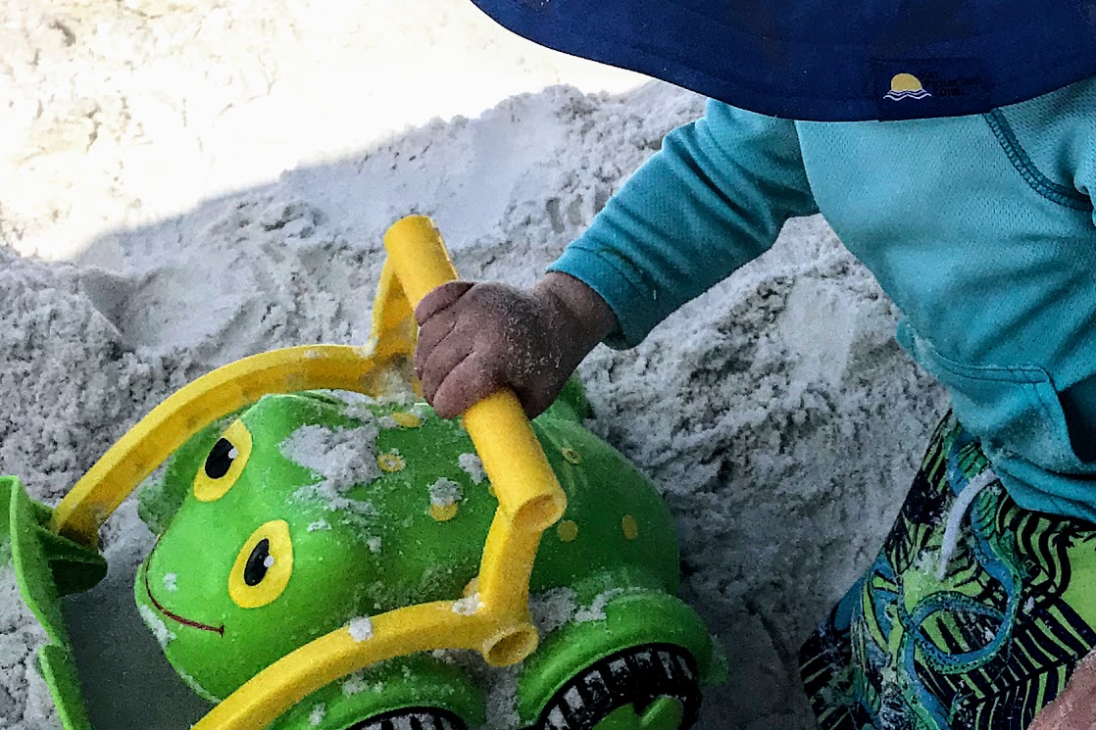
Tell me the width of the yellow handle in the real world. A rough figure will do. Tell me briefly.
=> Something like 23 mm.
The yellow handle length? A rough figure will do. Answer in a sentence.
=> That's around 144 mm.
